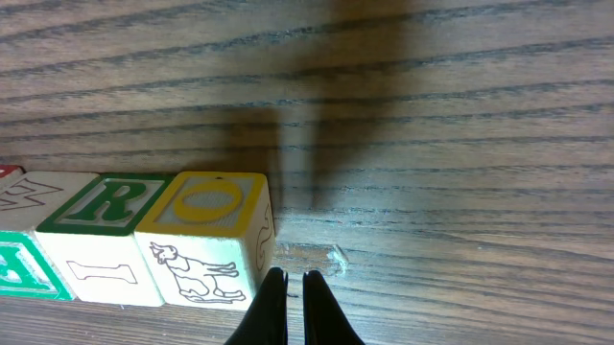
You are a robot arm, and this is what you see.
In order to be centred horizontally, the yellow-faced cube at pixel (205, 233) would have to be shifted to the right.
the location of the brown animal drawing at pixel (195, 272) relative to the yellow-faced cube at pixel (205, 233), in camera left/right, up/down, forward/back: 0.5cm to the left, 1.2cm down and 0.6cm forward
